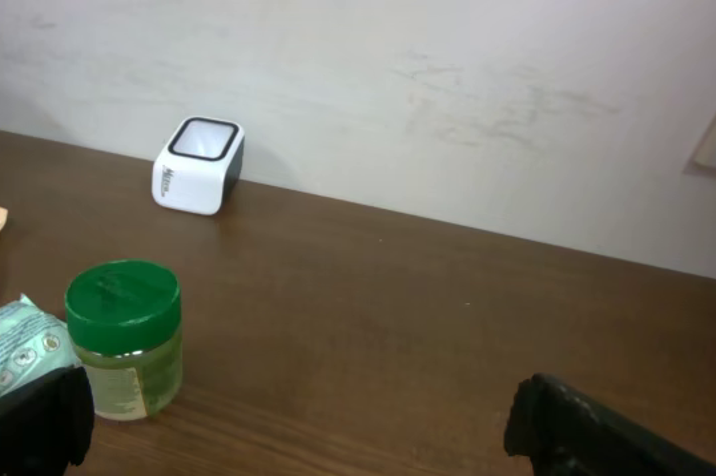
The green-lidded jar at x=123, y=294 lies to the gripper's left.
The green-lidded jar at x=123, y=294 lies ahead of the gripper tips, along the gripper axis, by 14.8 centimetres.
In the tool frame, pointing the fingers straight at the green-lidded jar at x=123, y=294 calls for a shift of 10.4 centimetres to the left and 6.7 centimetres down.
